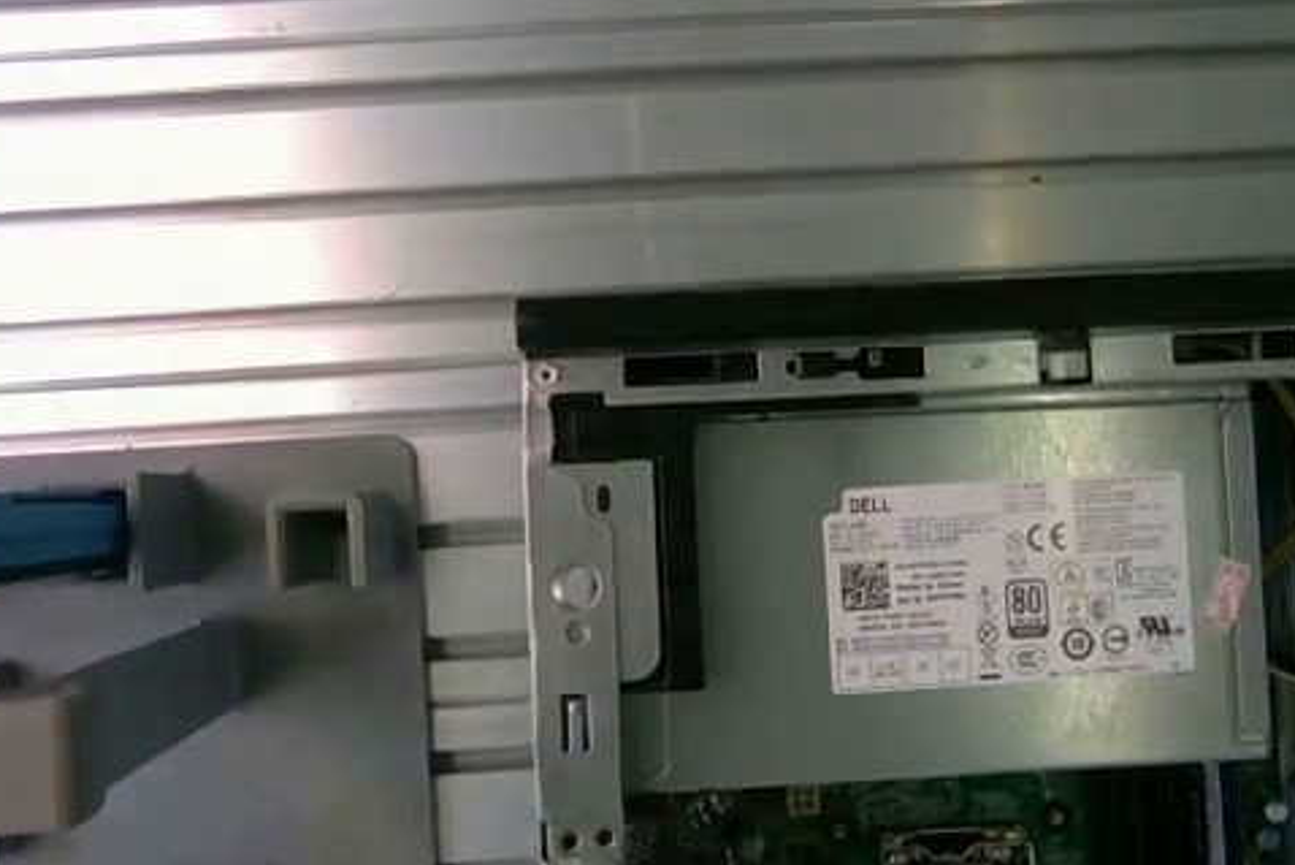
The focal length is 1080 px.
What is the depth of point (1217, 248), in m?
0.386
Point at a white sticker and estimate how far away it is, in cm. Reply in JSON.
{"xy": [965, 584], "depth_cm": 22.3}
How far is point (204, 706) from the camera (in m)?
0.336
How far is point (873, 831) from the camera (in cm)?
35.9
